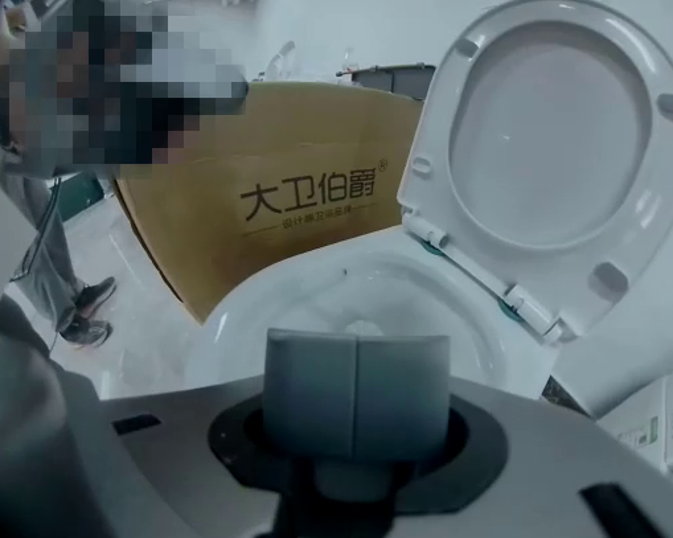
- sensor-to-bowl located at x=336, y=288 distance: 342 mm
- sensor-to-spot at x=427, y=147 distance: 264 mm
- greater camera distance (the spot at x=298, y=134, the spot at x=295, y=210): The spot at x=295, y=210
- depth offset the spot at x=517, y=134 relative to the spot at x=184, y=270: -249 mm
